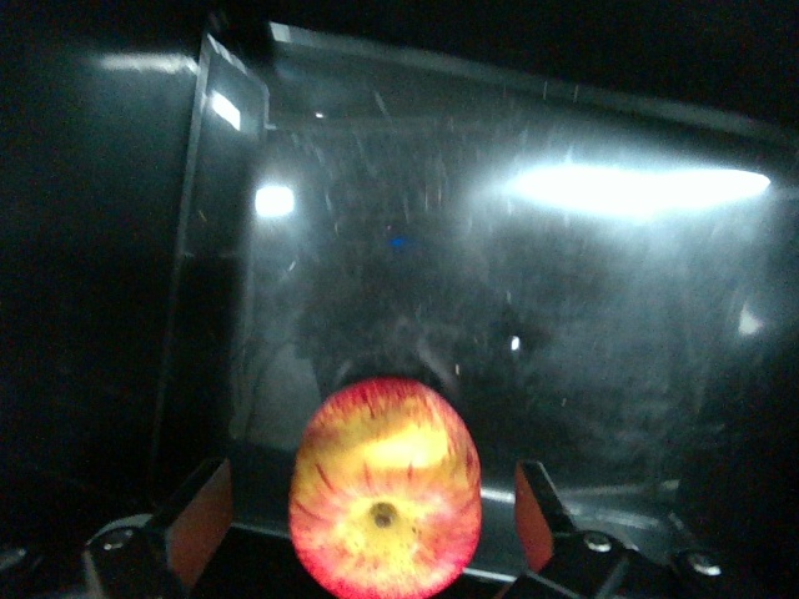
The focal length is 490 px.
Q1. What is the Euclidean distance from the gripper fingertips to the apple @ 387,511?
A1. 16 mm.

